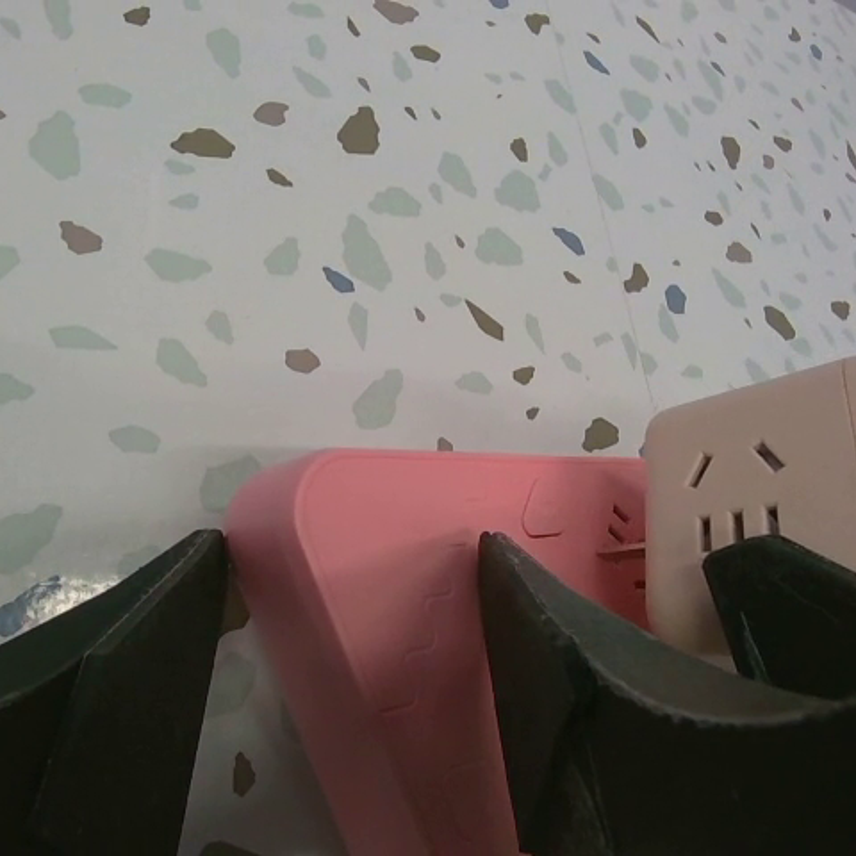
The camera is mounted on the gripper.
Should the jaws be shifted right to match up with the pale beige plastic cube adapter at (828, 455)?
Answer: yep
